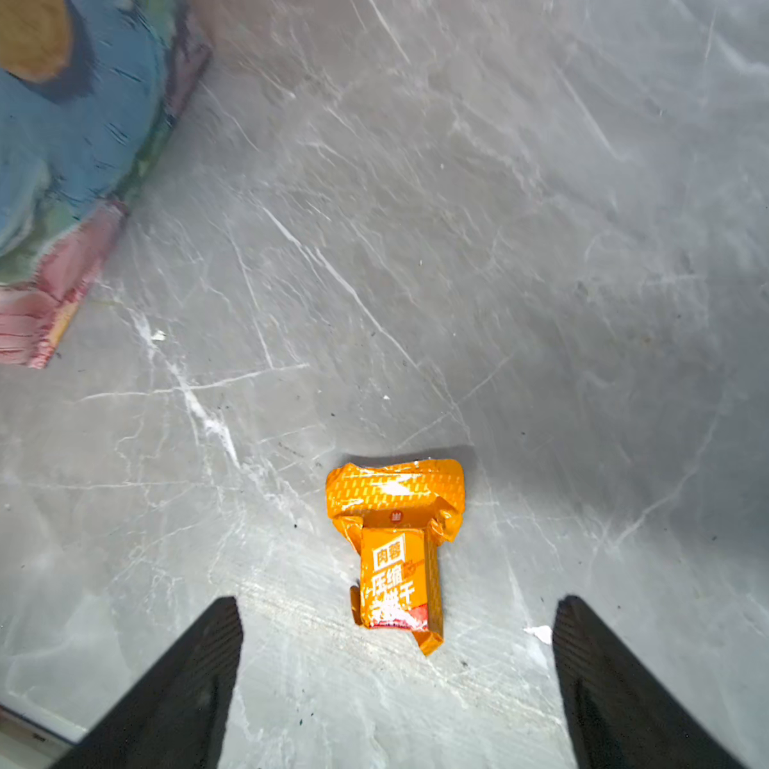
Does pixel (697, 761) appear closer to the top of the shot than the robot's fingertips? No.
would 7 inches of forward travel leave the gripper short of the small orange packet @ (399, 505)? No.
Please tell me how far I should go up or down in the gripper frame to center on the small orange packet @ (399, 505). Down 2.2 inches.
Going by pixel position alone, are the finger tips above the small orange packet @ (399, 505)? No.
